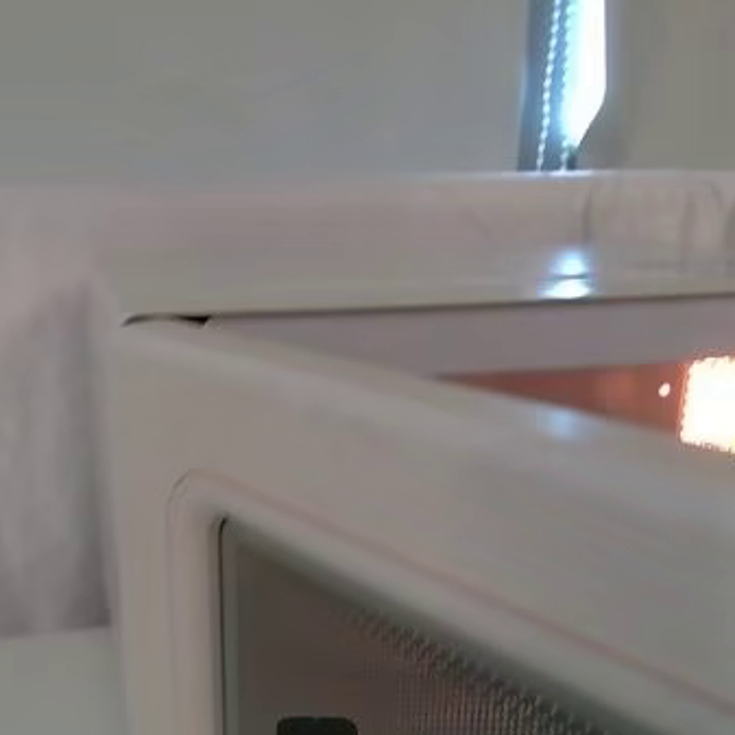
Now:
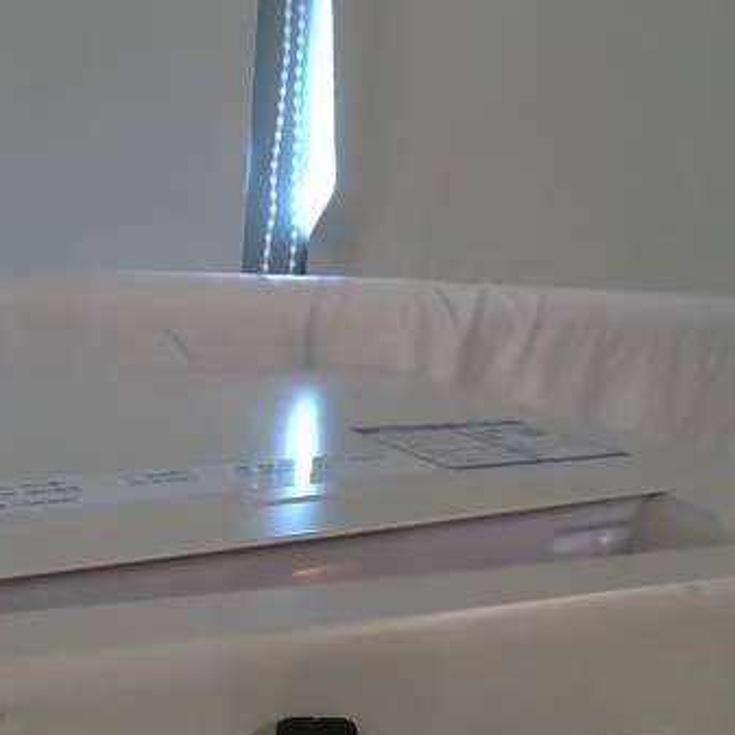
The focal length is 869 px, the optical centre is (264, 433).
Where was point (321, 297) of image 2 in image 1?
[596, 188]
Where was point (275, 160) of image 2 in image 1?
[548, 79]
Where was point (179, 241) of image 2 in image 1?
[463, 156]
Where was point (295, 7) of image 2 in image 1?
out of view
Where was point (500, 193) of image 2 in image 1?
out of view
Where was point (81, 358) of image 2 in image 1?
[407, 242]
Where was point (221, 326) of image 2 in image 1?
[514, 213]
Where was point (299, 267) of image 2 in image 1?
[570, 172]
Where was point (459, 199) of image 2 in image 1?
[725, 97]
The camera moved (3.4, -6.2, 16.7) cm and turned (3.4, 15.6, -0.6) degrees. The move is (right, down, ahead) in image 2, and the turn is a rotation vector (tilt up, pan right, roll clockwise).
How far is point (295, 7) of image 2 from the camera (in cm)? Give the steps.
Same point in image 1: out of view, so can't triangulate
Depth by eye: about 74.4 cm
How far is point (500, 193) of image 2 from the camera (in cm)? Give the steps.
Same point in image 1: out of view, so can't triangulate
Depth by eye: about 85.5 cm
